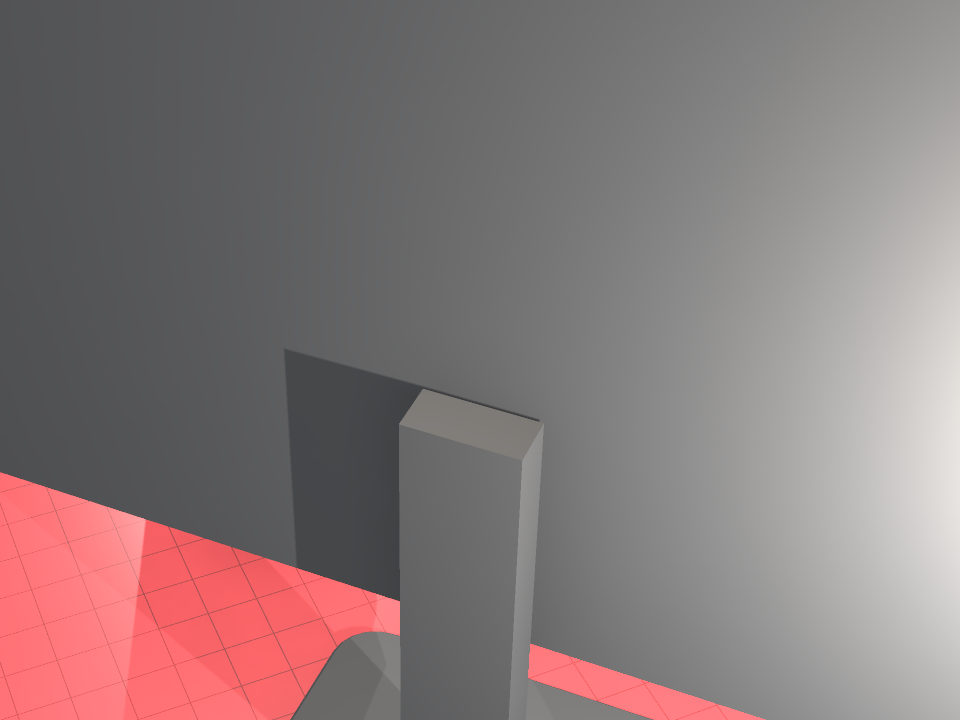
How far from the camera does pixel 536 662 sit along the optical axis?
101.3 cm

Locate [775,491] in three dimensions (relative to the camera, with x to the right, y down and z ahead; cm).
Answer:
(11.9, 5.3, 72.2)

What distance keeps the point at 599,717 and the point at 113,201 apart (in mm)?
397

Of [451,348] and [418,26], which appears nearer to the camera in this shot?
[418,26]

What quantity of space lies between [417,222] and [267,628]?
0.391m

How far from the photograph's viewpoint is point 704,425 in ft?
2.348

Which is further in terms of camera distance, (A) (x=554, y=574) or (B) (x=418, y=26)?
(A) (x=554, y=574)

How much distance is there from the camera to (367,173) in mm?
706

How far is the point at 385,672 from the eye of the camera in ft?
3.252

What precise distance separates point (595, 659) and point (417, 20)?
0.321m

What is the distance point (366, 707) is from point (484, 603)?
0.685 feet

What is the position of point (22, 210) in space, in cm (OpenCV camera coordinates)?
(-20.3, -6.6, 79.5)

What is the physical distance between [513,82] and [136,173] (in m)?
0.188

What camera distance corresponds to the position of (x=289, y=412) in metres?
0.806

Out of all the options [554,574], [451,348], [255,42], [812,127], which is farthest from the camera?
[554,574]

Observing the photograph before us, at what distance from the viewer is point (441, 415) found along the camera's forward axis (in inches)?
29.50

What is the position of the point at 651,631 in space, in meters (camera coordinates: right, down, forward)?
(0.076, 0.121, 0.799)

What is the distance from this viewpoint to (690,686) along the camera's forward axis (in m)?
0.811

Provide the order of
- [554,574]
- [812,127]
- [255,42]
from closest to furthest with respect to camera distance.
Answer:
[812,127]
[255,42]
[554,574]

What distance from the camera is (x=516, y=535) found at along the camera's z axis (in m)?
0.757

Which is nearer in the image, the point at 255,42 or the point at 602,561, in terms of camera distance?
the point at 255,42

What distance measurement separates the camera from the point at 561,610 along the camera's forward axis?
81.4cm

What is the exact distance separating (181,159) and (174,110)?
0.023 meters
